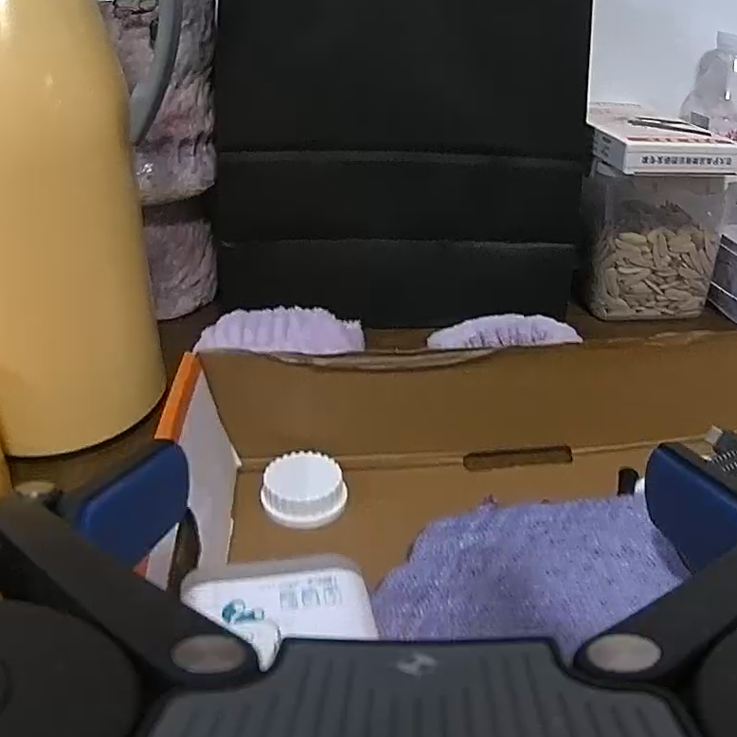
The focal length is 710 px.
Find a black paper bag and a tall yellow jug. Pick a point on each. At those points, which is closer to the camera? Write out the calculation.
Black paper bag: pixel (404, 18), depth ≈ 44.1 cm
Tall yellow jug: pixel (20, 116), depth ≈ 28.6 cm
Compare the depths: 28.6 < 44.1
Closer to the camera: tall yellow jug
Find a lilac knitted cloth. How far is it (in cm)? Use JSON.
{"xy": [499, 569], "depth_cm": 24.1}
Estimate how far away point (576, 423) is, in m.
0.360
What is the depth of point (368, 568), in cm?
28.8
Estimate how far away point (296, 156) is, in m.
0.469
